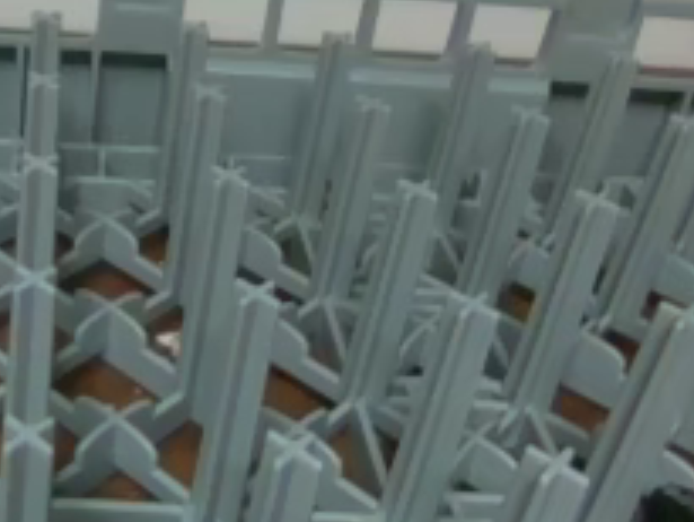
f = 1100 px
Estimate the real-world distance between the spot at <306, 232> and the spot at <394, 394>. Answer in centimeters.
10.1 cm.
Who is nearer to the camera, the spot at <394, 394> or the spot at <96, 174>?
The spot at <394, 394>.
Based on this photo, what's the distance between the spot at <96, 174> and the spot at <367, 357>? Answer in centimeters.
15.9 cm.
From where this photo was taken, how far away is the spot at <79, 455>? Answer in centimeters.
31.2 cm.
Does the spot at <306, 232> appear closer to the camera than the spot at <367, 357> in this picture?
No.
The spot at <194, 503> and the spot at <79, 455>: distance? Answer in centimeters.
3.7 cm.
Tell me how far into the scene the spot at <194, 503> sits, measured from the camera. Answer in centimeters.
30.3 cm.
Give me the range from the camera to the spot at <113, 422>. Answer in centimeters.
32.3 cm.
